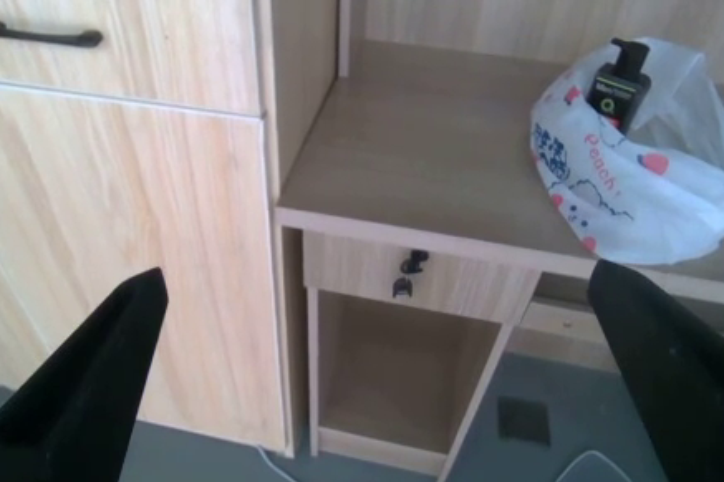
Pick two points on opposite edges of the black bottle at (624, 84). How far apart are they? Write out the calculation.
Real size ≈ 5.9 cm
Edges: (597, 71), (645, 94)
Size in pixels = √((645 − 597)² + (94 − 71)²) = 53 px
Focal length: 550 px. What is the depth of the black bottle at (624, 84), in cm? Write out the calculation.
Depth = focal length × real size / size in pixels = 550 × 5.9 / 53 = 61.2 cm
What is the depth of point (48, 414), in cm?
8.8
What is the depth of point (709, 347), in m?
0.095
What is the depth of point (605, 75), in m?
0.631
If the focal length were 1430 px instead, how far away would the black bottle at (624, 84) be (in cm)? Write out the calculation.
Depth = focal length × real size / size in pixels = 1430 × 5.9 / 53 = 159.2 cm
